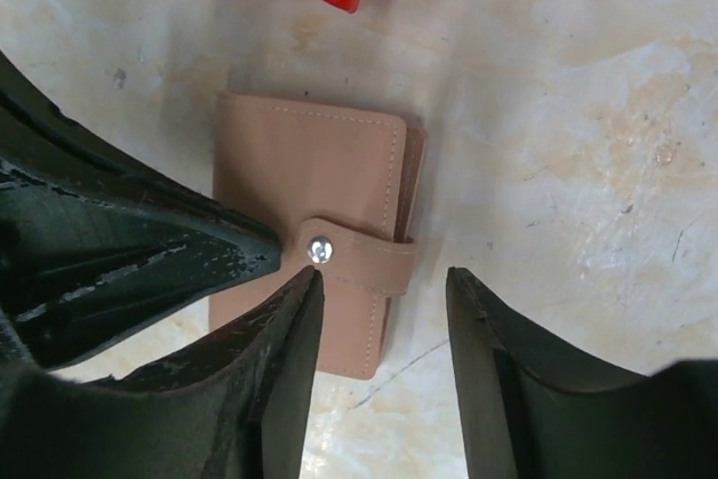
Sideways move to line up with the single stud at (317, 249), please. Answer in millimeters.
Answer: 26 mm left
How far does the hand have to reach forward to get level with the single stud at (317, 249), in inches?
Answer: 1 in
